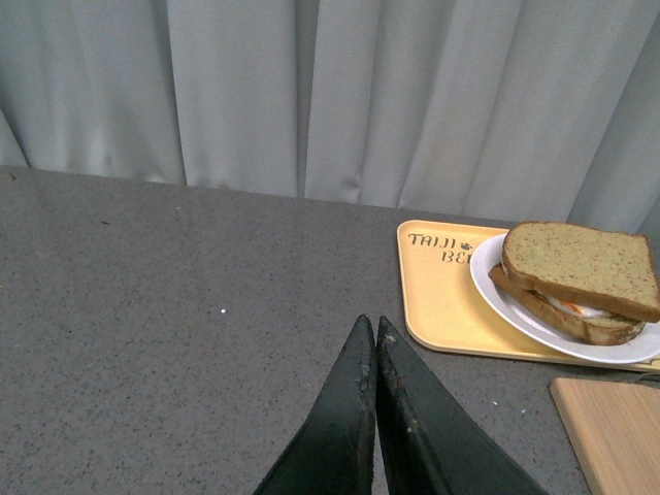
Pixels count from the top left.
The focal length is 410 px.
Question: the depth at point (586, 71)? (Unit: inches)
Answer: Roughly 19.3 inches from the viewpoint.

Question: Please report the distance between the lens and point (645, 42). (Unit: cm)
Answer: Roughly 48.0 centimeters.

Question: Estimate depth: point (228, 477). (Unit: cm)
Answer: 29.6 centimeters.

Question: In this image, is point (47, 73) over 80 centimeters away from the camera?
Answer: No

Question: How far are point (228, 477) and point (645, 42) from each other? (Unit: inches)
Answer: I'd say 24.9 inches.

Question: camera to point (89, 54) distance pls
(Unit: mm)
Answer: Roughly 517 millimeters from the viewpoint.

